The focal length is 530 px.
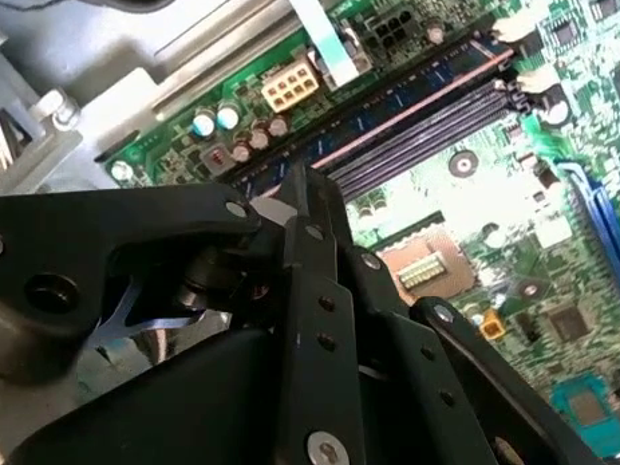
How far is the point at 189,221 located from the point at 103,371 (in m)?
0.214

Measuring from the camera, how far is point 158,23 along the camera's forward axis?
197mm

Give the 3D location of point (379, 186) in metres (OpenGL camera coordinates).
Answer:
(0.029, 0.019, -0.219)

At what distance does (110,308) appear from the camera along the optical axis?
0.092 metres

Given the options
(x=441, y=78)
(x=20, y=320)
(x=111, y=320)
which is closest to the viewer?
(x=20, y=320)

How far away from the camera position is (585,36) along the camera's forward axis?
0.619 ft

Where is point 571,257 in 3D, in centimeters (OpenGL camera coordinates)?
(11.6, -1.1, -24.0)

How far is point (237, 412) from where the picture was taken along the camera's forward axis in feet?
0.238

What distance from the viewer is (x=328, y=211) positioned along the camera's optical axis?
14.5 cm

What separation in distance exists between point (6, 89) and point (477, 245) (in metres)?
0.199

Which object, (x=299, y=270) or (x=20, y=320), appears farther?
(x=299, y=270)

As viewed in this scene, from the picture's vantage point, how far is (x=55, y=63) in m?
0.204

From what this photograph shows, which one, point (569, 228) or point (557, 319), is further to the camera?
point (557, 319)

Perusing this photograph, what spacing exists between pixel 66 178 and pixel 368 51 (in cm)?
14.0

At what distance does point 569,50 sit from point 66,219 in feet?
0.603

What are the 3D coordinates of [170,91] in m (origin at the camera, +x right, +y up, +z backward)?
(-0.055, 0.056, -0.205)

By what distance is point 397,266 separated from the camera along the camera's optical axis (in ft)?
0.784

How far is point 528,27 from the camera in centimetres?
16.8

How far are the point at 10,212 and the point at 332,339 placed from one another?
52 millimetres

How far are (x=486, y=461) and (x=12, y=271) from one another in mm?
69

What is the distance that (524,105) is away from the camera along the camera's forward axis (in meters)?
0.186

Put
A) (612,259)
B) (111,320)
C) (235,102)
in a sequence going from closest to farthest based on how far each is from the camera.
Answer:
(111,320) < (235,102) < (612,259)

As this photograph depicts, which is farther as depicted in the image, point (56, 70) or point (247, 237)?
point (56, 70)
